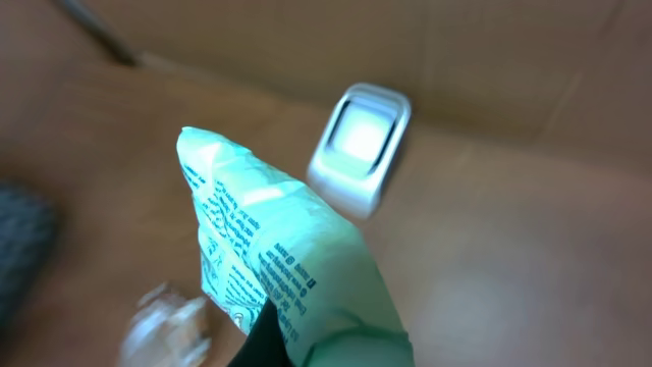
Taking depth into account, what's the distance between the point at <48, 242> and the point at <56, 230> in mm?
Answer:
About 25 mm.
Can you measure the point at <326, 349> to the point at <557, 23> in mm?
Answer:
About 352 mm.
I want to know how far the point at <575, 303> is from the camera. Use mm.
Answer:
About 336 mm.
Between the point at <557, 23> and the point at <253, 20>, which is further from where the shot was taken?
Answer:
The point at <253, 20>.
